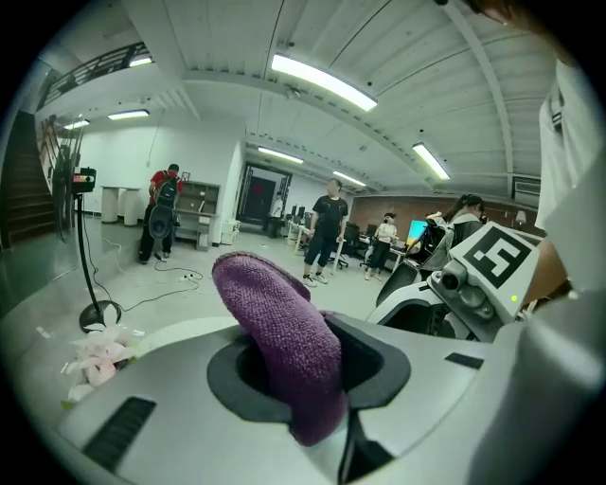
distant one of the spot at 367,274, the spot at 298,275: The spot at 367,274.
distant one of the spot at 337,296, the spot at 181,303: The spot at 337,296.
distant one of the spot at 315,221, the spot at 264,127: The spot at 264,127.
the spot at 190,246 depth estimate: 2.42 m.
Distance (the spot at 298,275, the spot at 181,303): 1.83 m.
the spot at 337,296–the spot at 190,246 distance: 2.89 m.
